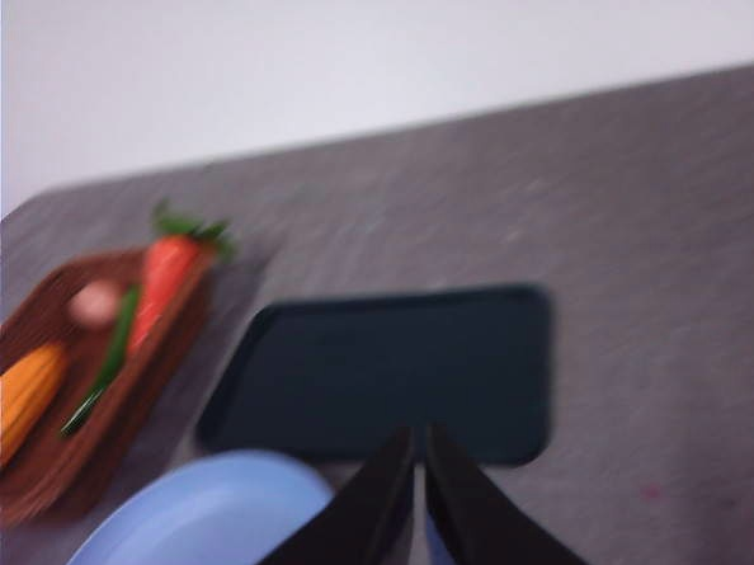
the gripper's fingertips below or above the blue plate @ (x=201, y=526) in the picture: above
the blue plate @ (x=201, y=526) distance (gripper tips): 32.5 cm
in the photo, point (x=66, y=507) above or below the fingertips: below
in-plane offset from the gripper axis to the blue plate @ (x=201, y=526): 14.5 cm to the left / 20.8 cm down
